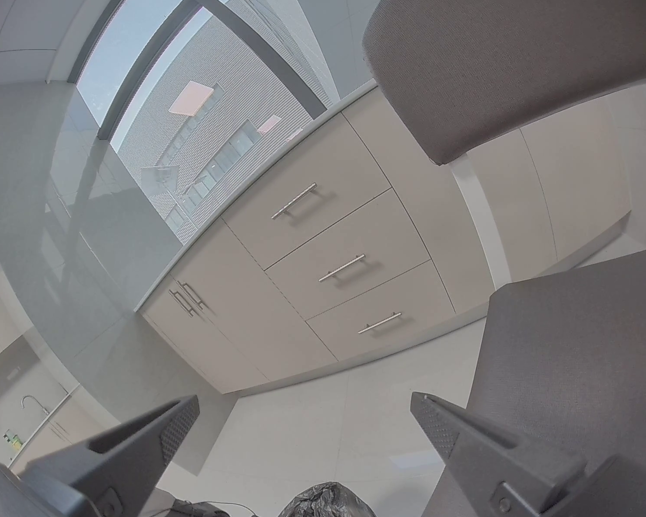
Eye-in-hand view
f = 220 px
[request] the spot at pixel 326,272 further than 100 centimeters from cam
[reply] no
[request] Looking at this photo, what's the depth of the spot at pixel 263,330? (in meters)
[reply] 0.803 meters
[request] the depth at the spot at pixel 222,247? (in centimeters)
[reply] 68.9 centimeters
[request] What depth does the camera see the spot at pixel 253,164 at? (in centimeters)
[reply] 104.3 centimeters
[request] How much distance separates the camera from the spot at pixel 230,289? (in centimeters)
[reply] 75.3 centimeters
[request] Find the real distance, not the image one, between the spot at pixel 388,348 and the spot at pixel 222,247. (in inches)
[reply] 28.0 inches
